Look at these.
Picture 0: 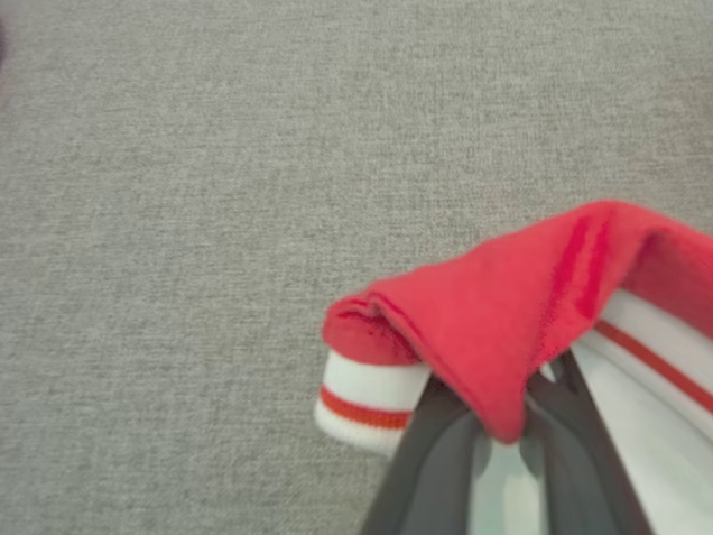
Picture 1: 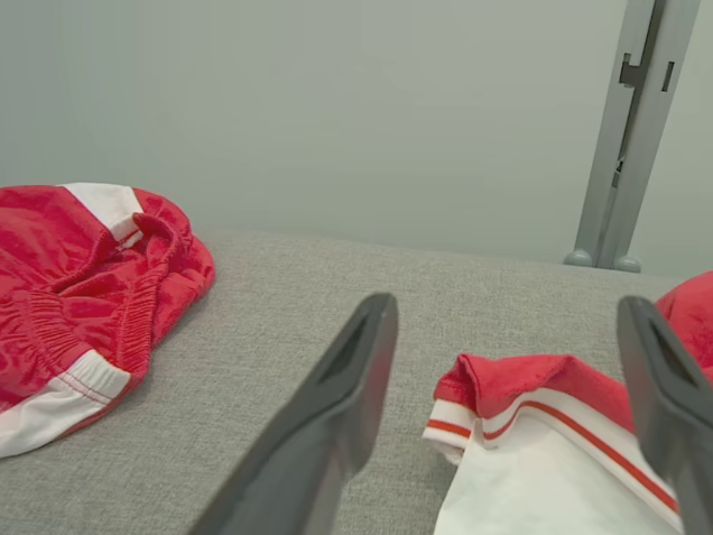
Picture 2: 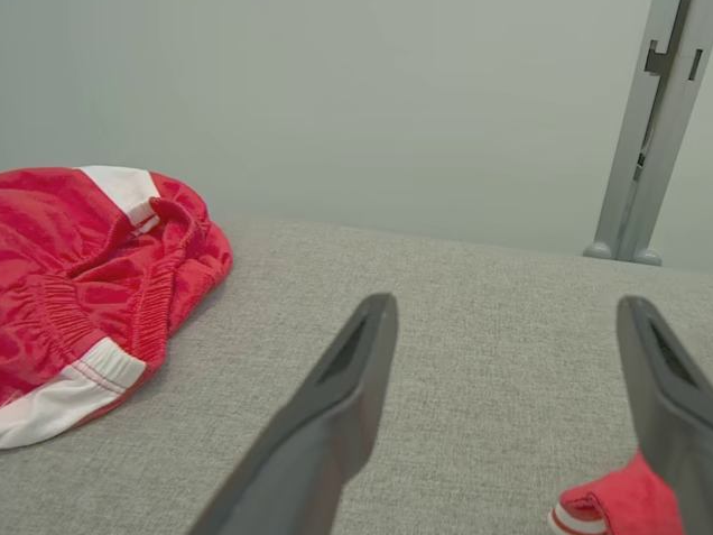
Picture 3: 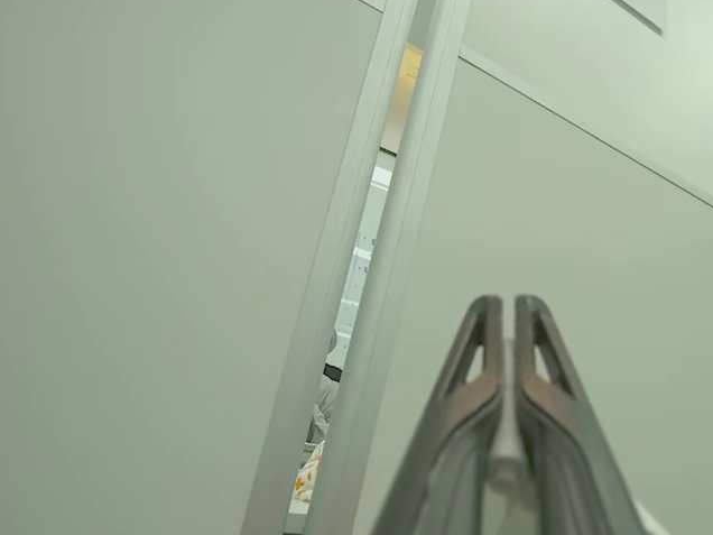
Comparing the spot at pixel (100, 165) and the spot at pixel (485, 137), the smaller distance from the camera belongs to the spot at pixel (100, 165).
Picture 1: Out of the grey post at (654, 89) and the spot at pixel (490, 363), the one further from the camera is the grey post at (654, 89).
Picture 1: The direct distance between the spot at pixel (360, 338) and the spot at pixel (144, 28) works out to 71.7 cm.
